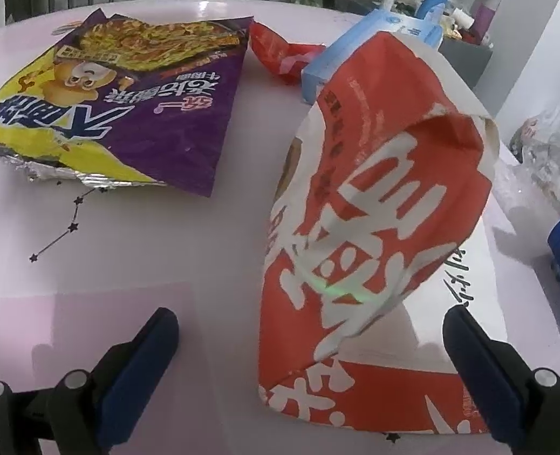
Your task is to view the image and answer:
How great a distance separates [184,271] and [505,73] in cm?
149.3

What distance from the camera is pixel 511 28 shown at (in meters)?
0.943

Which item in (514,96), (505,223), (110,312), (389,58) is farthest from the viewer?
(514,96)

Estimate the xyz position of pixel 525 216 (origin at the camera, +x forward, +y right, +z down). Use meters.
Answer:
(0.211, 0.193, -0.008)

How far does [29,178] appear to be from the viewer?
0.483 feet

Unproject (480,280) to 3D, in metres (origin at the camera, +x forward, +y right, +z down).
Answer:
(0.163, 0.114, 0.031)

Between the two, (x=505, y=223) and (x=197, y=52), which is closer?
(x=505, y=223)

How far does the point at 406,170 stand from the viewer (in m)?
0.076

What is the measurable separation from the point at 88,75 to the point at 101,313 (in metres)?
0.176

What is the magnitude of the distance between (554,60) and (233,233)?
159.2 centimetres

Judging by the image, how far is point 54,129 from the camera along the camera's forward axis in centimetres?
15.5

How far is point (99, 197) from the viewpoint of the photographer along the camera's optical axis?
15.5 cm

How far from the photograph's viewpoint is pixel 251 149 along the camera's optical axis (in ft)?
0.642

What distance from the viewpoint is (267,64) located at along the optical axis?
0.233m

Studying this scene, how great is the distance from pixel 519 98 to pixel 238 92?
1446 millimetres

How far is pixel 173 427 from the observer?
99 mm

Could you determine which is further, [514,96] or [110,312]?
[514,96]
